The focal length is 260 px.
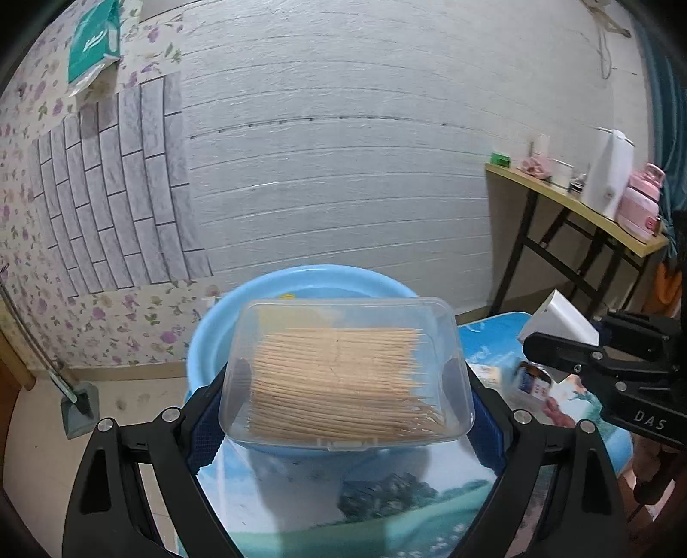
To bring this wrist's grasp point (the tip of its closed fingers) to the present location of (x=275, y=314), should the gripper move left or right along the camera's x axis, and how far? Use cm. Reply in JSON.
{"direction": "left", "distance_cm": 2.9}

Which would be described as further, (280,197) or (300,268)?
(280,197)

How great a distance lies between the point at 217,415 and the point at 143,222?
2.348ft

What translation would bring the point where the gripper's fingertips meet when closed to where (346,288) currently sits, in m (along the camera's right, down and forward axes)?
(0.003, -0.032, 0.203)

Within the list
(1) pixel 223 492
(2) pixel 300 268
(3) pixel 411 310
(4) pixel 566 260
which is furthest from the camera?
(4) pixel 566 260

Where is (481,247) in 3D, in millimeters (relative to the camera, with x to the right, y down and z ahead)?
(516, -148, 894)

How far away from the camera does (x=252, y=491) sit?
184 millimetres

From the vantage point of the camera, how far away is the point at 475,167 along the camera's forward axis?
2.299 ft

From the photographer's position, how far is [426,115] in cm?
57.9

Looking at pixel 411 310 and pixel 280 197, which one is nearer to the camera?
pixel 411 310

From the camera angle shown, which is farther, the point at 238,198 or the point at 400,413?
the point at 238,198

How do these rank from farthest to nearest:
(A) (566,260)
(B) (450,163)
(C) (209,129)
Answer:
(A) (566,260)
(B) (450,163)
(C) (209,129)

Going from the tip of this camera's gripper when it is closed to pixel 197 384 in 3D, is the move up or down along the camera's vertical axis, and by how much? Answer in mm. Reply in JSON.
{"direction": "down", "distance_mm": 50}

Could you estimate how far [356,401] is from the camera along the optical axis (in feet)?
0.286

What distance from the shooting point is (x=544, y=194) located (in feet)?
1.667

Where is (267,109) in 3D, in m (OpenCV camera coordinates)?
(-0.179, -0.410, 0.488)

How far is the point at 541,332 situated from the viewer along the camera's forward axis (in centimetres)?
12.5

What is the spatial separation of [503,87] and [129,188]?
3.739 ft

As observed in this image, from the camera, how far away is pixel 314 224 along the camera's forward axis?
2.276 feet

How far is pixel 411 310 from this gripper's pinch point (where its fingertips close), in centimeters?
4.2

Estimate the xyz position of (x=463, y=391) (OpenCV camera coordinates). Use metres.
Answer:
(0.043, 0.038, 0.083)

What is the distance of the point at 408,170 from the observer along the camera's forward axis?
2.185 feet

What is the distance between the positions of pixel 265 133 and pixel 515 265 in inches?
36.29

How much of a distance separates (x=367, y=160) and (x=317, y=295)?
17.84 inches

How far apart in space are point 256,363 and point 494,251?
105.7cm

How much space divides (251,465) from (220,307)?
7.04 inches

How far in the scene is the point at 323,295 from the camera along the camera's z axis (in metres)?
0.339
